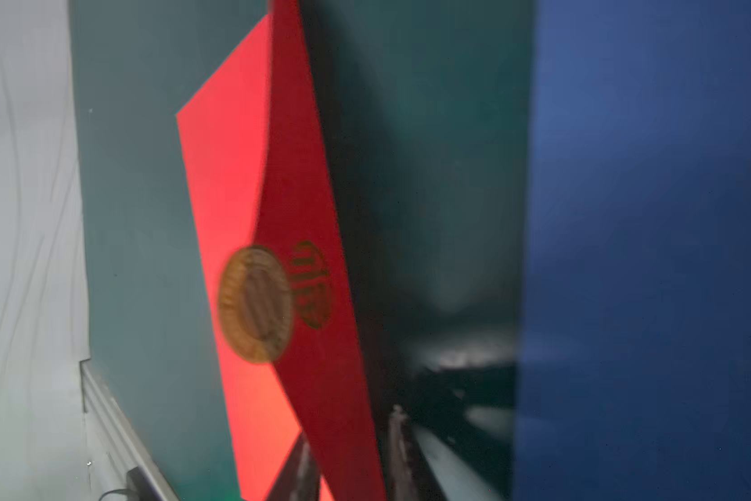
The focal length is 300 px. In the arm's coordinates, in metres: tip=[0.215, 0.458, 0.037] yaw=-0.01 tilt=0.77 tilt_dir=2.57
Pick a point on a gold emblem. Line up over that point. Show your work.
Gold emblem: at (311, 284)
Spot straight below the gripper: (382, 411)
Offset right in the picture ≈ -0.003 m
Offset up in the picture ≈ 0.047 m
Picture right, in the arm's axes = (cos(yaw), sin(yaw)) = (cos(-0.01), sin(-0.01)) = (1.000, -0.010)
Picture up, in the arm's axes = (-sin(yaw), cos(yaw)) = (0.010, 1.000)
Move = offset right * picture right + offset up * picture up = -0.003 * (1.000, -0.010) + 0.047 * (0.010, 1.000) = (-0.003, 0.047) m
Goal = tip + move = (0.215, 0.458) + (-0.003, 0.047) = (0.212, 0.505) m
Length of the move = sqrt((-0.003)^2 + 0.047^2) = 0.047 m
Lined up before the move (within 0.02 m)? 0.047 >= 0.02, so no
